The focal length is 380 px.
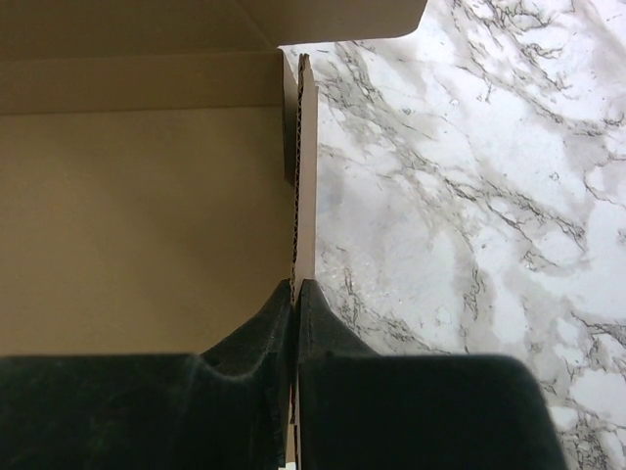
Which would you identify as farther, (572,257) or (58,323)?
(572,257)

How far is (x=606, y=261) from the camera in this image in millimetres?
315

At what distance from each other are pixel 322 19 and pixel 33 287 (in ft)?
0.89

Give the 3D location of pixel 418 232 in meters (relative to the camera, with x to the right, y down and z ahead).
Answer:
(0.081, -0.004, 0.304)

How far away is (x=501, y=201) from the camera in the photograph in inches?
12.20

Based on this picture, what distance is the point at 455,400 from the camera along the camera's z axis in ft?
0.10

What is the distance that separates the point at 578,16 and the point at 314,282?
0.35 meters

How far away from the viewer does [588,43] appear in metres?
0.32

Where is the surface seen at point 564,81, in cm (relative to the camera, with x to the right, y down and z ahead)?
(20.9, -13.1, 31.8)

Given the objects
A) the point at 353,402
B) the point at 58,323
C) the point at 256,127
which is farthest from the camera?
the point at 58,323

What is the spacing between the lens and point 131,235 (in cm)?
26.8

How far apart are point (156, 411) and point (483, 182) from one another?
1.055 ft

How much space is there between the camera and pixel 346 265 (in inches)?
11.78

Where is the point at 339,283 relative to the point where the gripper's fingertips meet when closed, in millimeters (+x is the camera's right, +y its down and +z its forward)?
(24, 16, 149)

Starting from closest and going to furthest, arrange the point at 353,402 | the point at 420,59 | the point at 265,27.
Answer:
the point at 353,402 < the point at 265,27 < the point at 420,59

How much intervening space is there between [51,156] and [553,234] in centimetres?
39.6

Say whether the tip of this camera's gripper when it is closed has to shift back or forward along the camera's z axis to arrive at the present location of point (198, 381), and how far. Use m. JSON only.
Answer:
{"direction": "back", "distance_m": 0.112}

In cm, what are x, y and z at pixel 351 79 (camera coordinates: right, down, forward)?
(2.8, -12.6, 30.4)

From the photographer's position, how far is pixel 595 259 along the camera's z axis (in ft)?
1.03

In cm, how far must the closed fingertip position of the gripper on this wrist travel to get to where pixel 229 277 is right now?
11.6

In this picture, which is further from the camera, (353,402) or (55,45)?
(55,45)

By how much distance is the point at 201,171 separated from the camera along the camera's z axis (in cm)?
25.9

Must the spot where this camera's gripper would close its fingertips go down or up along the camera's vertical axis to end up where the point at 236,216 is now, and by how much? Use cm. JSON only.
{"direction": "up", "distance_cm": 3.3}

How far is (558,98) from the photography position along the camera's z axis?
1.039 feet

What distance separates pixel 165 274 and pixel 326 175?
0.14m

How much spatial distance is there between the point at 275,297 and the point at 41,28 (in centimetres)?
20.0

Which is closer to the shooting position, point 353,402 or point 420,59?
point 353,402
